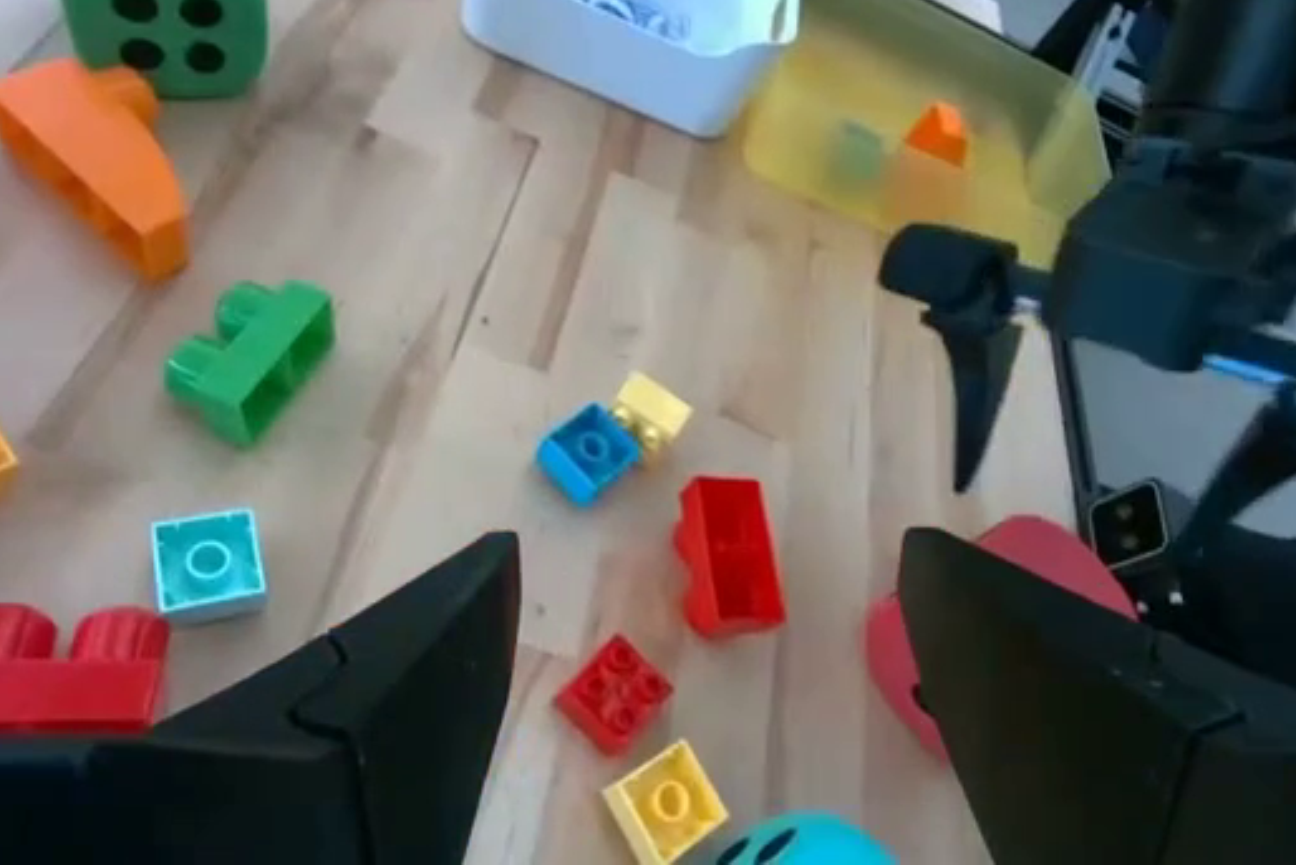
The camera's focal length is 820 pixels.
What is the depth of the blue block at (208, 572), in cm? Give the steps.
Physical size ≈ 3.5 cm
Edges: (200, 517), (215, 620)
Size in the image = √((215 - 200)² + (620 - 517)²) = 104 px
Distance from the camera = focal length × physical size / size in the image = 820 × 3.5 / 104 = 27.6 cm
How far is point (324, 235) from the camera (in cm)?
38.6
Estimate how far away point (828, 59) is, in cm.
63.3
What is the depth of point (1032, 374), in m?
0.526
